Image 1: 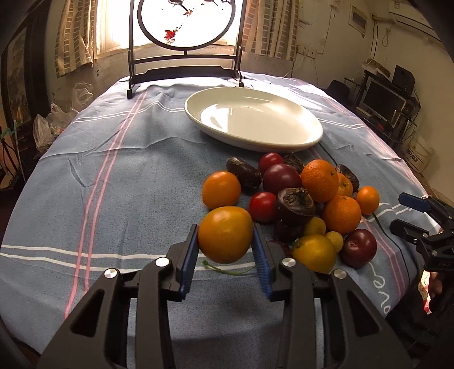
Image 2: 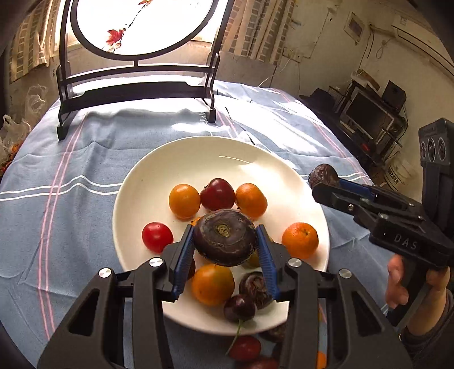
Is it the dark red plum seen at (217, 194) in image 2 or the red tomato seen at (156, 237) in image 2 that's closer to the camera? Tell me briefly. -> Looks like the red tomato.
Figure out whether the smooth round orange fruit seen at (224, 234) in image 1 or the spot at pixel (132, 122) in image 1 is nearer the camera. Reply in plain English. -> The smooth round orange fruit seen at (224, 234) in image 1, I think.
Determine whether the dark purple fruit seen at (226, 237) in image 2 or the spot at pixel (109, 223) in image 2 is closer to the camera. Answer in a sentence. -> The dark purple fruit seen at (226, 237) in image 2 is in front.
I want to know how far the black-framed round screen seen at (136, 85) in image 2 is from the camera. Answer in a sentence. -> I'd say 29.4 cm.
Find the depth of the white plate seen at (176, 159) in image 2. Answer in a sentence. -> Its depth is about 23.0 cm.
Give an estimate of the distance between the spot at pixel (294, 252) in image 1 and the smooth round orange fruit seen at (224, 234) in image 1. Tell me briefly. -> Looks like 6.6 cm.
